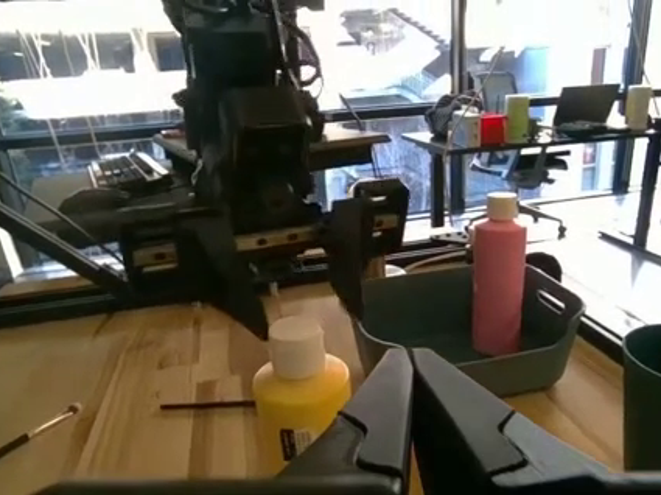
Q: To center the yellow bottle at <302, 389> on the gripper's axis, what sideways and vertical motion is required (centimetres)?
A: Move the gripper 4.3 cm left and 8.0 cm down.
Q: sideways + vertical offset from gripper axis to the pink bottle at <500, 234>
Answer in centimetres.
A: In the gripper frame, pointing the fingers straight at the pink bottle at <500, 234> calls for a shift of 11.0 cm right and 7.0 cm down.
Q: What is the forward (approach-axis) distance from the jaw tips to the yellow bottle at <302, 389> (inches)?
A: 4.5 in or so.
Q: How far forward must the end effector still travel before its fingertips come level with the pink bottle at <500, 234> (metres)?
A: 0.357 m ahead.
